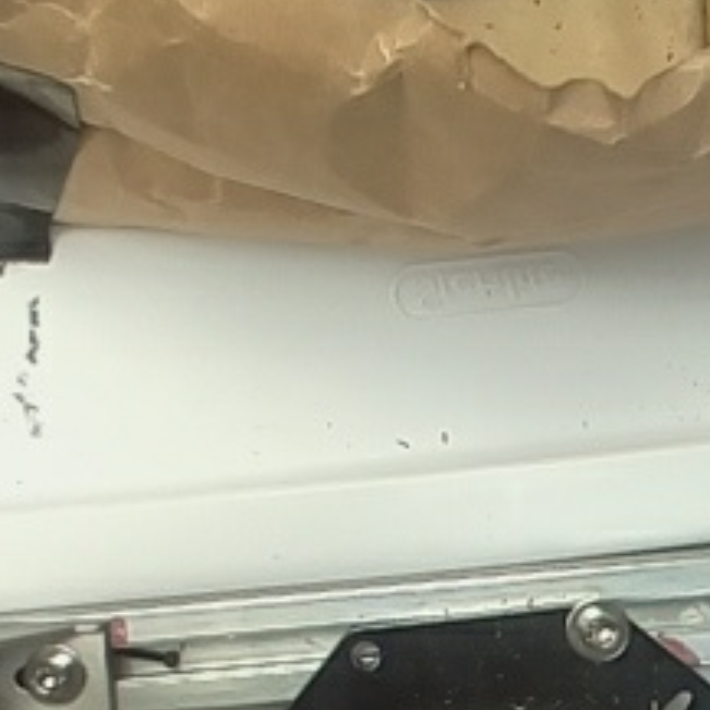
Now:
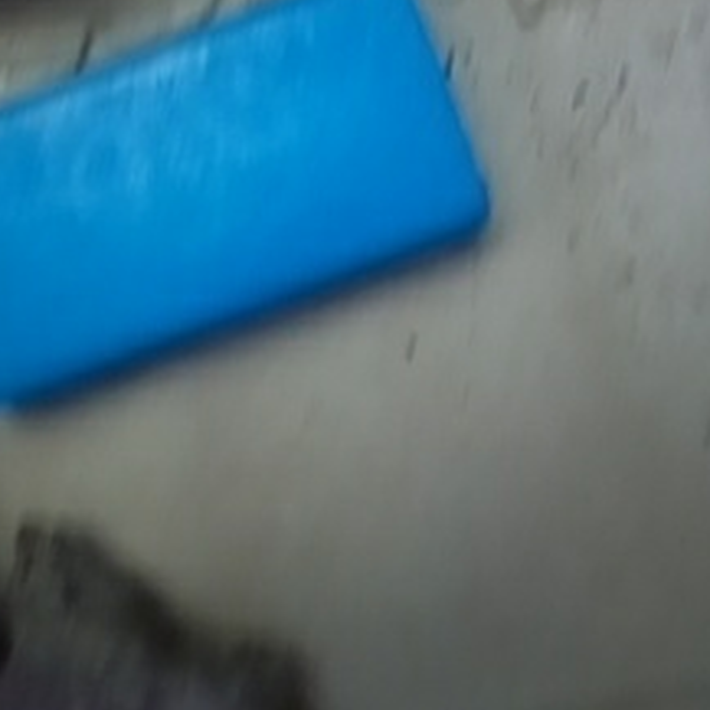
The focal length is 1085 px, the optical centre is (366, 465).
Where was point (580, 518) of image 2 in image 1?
[609, 80]
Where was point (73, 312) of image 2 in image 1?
out of view
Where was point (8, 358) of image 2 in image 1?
out of view
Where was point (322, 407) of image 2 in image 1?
[495, 18]
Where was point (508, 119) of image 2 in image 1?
out of view
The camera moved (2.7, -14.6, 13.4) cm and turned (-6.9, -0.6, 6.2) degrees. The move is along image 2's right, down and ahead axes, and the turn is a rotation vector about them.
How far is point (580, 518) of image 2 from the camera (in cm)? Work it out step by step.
Match in image 1: (609, 80)
Lens distortion: small
Corrected for the turn = (609, 80) rotated by (6.9, 0.6, -6.2) degrees = (582, -102)
Disparity in y = -102 - 518 = -620 px
Pixels from centre = -102 - 465 = -567 px
Depth = (focal length * move down - pixels from centre * move ahead) / disparity = (1085 * (-14.6) - (-567) * 13.4) / (-620) = (-15841 - (-7597.8)) / (-620) = -8243.2 / (-620) = 13.3 cm
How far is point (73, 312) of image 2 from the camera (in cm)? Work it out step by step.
Match in image 1: out of view, so can't triangulate
Estimated depth: about 11.2 cm
